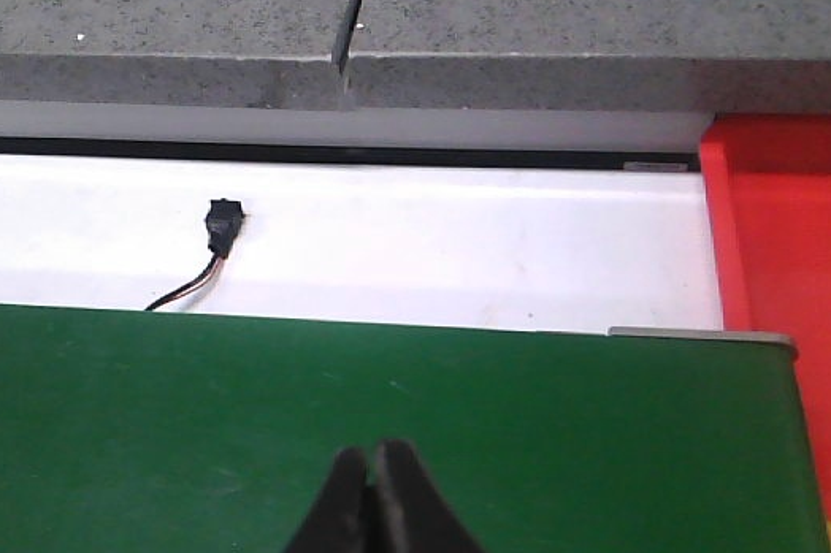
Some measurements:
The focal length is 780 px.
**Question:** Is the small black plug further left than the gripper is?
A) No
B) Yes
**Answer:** B)

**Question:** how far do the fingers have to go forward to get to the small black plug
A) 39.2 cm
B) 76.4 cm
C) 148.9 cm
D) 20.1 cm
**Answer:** A)

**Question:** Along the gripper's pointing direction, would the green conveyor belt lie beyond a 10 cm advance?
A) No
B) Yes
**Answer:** B)

